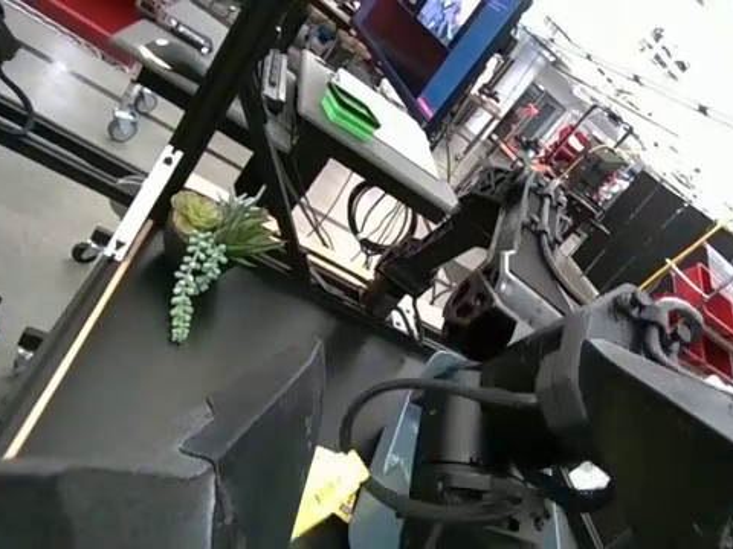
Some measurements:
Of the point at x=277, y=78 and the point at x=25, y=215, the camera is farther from the point at x=25, y=215.
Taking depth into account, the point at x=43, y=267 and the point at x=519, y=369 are 1.80 meters apart.
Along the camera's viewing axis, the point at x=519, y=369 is 0.22 meters out.
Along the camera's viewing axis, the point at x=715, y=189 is 3.95 meters out.
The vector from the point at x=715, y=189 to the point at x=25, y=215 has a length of 4.69 meters.
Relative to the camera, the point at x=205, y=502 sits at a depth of 0.06 meters.
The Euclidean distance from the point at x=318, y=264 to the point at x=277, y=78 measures 0.61 meters.
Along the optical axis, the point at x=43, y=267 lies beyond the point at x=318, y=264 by 0.81 meters.
